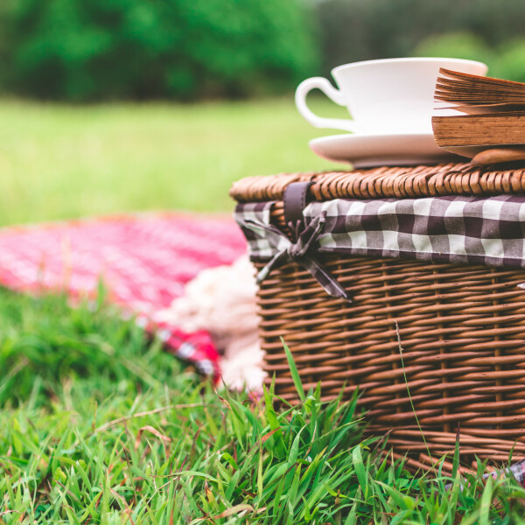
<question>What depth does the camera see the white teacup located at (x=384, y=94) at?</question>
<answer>56.3cm</answer>
